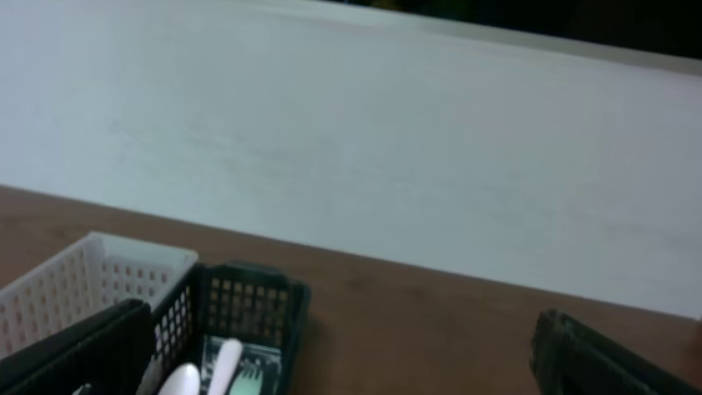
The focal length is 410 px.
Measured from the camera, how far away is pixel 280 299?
411 millimetres

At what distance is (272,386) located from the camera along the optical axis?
38.2cm

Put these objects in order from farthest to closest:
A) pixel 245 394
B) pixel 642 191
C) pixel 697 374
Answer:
pixel 642 191, pixel 697 374, pixel 245 394

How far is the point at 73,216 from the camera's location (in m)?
0.621

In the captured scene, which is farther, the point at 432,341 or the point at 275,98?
the point at 275,98

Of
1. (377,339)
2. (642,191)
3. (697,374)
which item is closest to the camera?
(377,339)

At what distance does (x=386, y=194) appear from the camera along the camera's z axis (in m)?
0.622

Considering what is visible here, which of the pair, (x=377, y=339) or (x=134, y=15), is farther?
(x=134, y=15)

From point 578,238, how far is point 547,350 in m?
0.616

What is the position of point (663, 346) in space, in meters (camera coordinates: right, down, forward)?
(0.429, 0.205, 0.569)

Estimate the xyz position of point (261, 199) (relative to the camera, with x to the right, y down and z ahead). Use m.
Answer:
(-0.141, 0.003, 0.637)

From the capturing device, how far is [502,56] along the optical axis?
0.543 meters

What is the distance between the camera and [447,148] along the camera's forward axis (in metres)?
0.591

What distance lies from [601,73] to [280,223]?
19.86 inches

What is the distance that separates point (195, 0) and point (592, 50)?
0.547 meters

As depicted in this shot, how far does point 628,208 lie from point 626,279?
0.122 metres

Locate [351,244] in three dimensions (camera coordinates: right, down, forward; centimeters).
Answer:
(0.0, 7.5, 65.5)

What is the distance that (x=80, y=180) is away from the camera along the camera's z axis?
2.136 feet

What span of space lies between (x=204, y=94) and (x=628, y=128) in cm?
60.3

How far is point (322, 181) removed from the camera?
2.034ft

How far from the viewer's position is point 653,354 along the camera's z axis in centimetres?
54.9

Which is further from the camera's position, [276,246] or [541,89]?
[276,246]

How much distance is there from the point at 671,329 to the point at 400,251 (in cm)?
41.4
